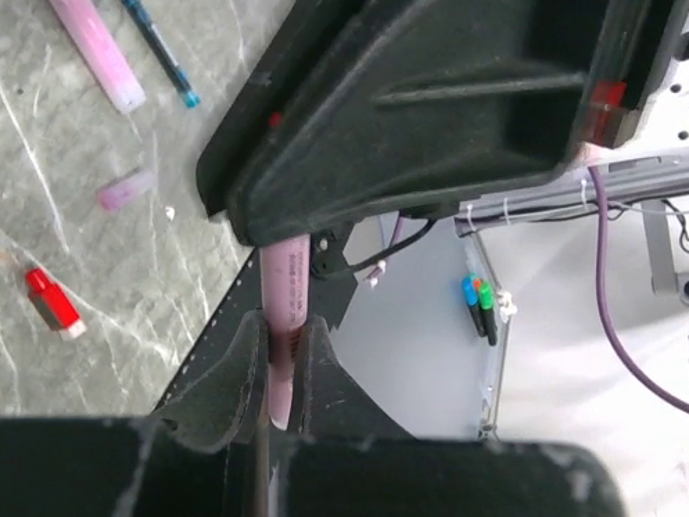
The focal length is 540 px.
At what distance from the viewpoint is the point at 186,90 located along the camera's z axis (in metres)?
0.382

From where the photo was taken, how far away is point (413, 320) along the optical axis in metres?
0.661

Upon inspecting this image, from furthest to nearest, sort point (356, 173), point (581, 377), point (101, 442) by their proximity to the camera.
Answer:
point (581, 377) → point (356, 173) → point (101, 442)

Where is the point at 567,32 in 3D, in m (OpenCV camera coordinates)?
(0.045, -0.045, 0.111)

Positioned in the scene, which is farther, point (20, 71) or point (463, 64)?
point (20, 71)

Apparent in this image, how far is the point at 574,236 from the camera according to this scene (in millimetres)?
965

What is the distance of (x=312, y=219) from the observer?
0.103 m

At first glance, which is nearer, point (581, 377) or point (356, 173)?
point (356, 173)

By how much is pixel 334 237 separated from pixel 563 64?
0.395 metres

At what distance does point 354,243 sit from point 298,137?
0.458 m

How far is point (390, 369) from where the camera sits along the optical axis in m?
0.593

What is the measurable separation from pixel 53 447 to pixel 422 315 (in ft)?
2.198

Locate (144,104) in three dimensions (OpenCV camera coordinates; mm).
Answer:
(-133, -103, 354)

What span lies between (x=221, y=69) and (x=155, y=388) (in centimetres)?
25.1

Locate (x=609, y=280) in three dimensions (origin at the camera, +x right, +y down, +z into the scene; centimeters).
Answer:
(48.0, 4.0, 100.8)

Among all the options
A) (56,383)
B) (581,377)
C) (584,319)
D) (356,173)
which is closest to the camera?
(356,173)

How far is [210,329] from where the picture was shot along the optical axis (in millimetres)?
374

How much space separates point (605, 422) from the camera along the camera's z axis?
4.187 feet

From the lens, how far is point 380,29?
0.305 ft

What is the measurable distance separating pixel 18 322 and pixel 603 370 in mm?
1168

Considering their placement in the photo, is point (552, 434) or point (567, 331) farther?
point (552, 434)

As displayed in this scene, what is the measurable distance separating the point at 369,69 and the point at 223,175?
0.037 m

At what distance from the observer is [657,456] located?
1322 millimetres
